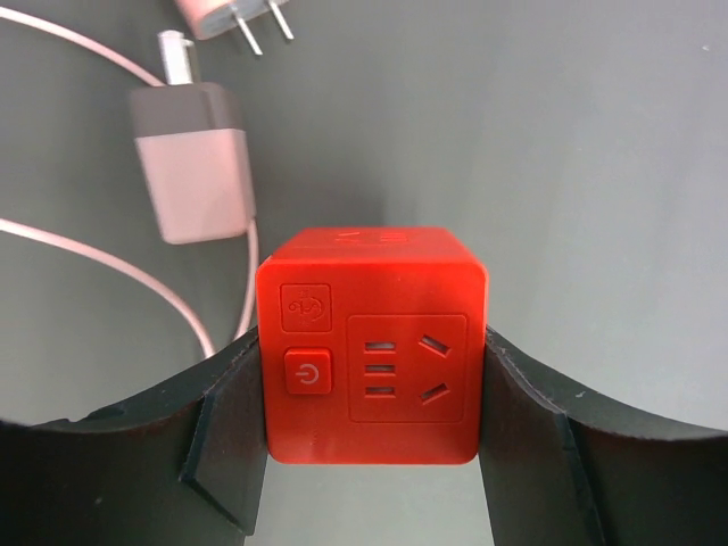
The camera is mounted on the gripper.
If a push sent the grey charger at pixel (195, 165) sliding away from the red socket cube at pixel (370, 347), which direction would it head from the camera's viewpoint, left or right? Left.
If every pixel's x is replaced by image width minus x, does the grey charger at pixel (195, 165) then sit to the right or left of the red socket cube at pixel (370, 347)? Right.
